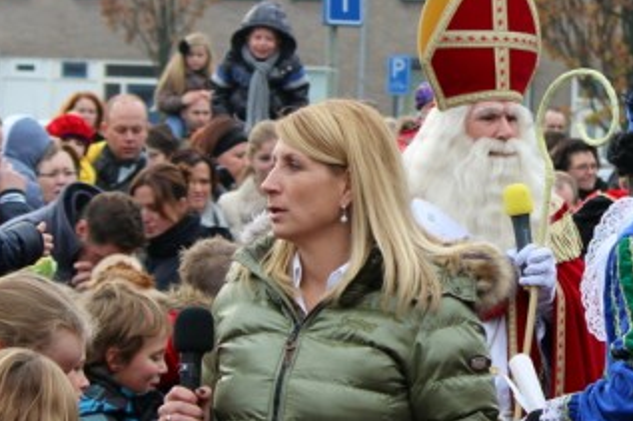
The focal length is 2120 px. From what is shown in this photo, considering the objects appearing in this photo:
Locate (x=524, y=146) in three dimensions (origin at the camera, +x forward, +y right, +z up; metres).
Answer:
(6.91, 0.68, 0.21)

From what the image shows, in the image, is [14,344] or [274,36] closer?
[14,344]

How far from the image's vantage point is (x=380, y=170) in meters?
5.07

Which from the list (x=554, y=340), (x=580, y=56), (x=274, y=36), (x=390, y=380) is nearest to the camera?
(x=390, y=380)

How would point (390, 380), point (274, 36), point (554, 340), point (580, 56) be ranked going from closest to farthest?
point (390, 380) → point (554, 340) → point (274, 36) → point (580, 56)

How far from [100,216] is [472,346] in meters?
3.76

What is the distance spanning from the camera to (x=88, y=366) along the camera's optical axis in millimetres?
6522

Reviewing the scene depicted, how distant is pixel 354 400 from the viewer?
4.80 metres

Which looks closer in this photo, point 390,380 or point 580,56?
point 390,380

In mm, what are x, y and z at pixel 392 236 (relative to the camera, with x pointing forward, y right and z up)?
(4974, 178, -61)

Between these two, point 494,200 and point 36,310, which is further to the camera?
point 494,200

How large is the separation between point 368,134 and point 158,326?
1.69m

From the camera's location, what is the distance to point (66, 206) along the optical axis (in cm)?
936

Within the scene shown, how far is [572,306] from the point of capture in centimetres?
648

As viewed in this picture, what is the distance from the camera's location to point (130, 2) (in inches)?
1465

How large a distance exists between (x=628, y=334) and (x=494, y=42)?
1996 mm

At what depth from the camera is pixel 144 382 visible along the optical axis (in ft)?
21.6

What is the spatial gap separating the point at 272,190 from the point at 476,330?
586 millimetres

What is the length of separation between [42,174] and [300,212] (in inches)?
228

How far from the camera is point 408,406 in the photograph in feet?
16.0

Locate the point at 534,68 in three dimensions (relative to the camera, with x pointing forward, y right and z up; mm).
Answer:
(7216, 745, 486)

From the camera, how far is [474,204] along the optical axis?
6.87 metres

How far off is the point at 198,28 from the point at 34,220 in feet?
110
